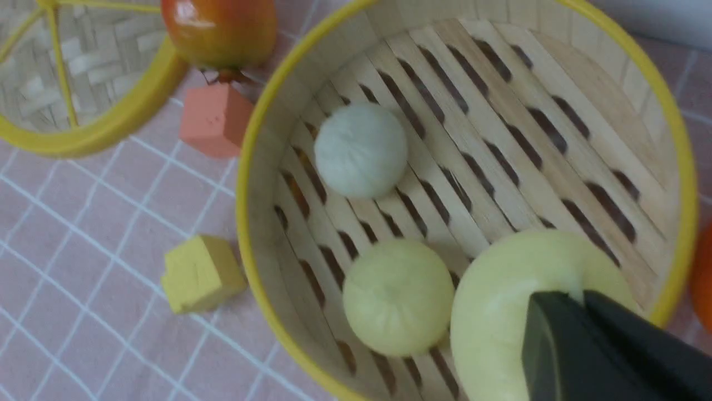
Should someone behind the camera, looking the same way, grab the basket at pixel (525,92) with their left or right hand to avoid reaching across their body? right
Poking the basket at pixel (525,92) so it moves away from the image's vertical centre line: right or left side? left
